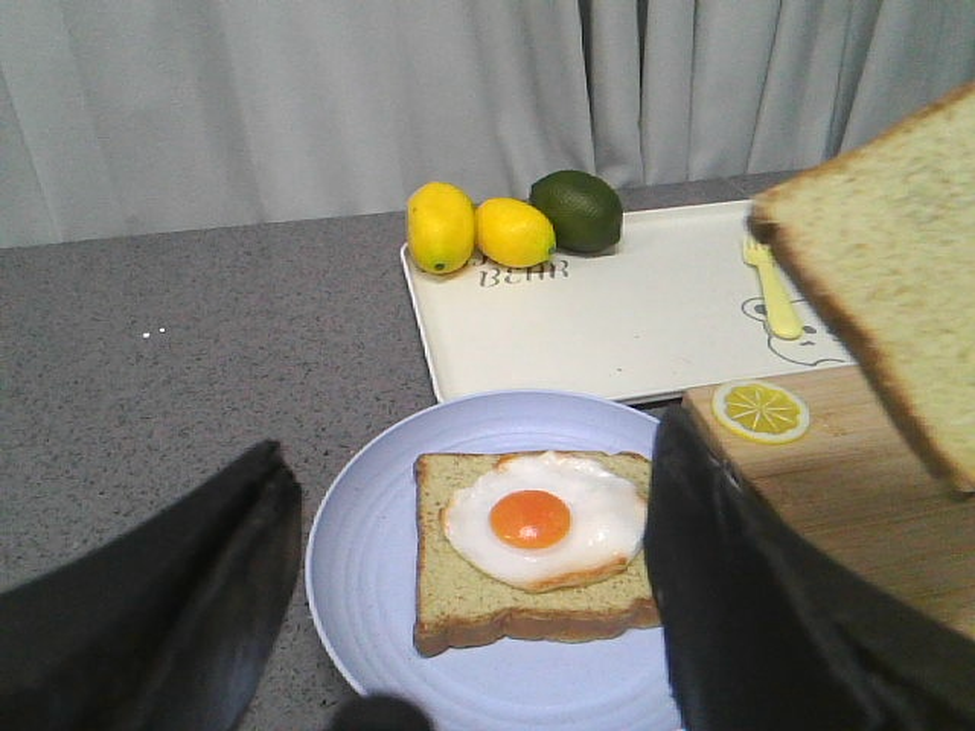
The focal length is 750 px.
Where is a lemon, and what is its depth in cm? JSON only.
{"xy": [437, 209], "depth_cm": 61.9}
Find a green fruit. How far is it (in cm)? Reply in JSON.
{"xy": [581, 204], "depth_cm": 63.7}
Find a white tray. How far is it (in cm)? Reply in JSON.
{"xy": [645, 320], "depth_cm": 58.2}
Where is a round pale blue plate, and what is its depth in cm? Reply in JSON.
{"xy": [509, 684], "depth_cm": 33.7}
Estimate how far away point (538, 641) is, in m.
0.353
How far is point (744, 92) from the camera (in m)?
0.776
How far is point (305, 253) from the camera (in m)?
0.688
